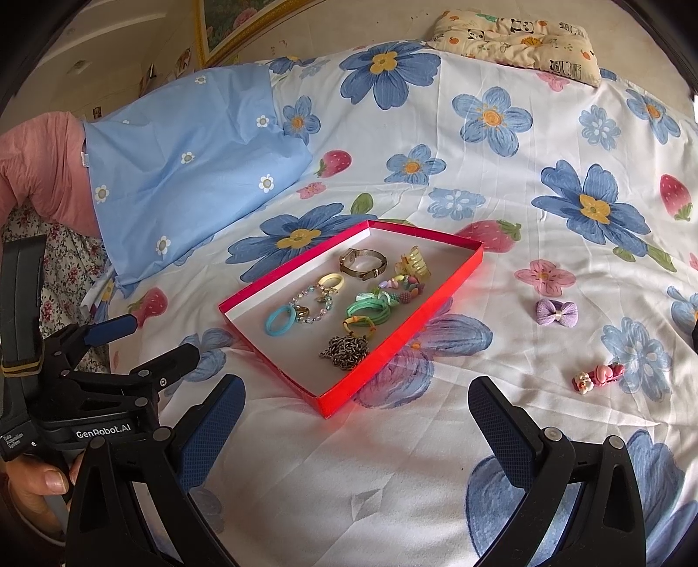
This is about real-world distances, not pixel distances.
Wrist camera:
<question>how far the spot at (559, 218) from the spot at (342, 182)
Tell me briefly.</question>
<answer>About 512 millimetres.</answer>
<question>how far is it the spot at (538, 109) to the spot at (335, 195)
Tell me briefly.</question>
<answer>About 534 millimetres, straight-line.</answer>
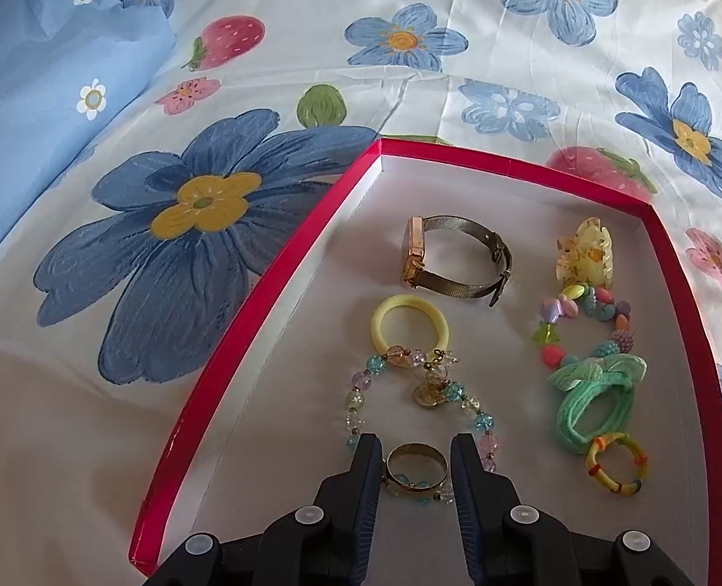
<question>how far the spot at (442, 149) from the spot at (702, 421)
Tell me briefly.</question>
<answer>About 237 millimetres.</answer>
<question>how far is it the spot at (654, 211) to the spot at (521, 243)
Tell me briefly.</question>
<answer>About 116 millimetres, straight-line.</answer>
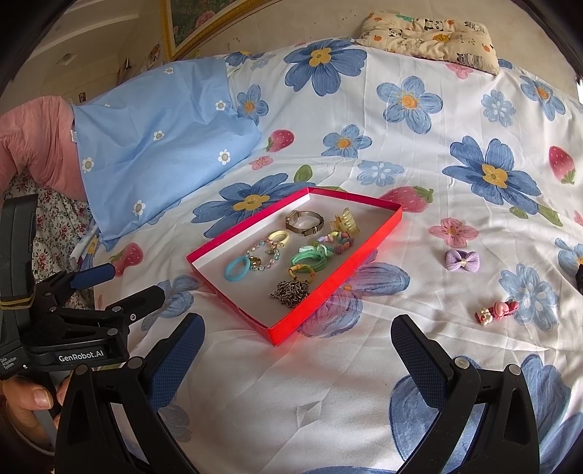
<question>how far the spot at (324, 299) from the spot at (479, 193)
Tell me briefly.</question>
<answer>About 420 millimetres.</answer>
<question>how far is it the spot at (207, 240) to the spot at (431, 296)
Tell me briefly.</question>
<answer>About 371 millimetres, straight-line.</answer>
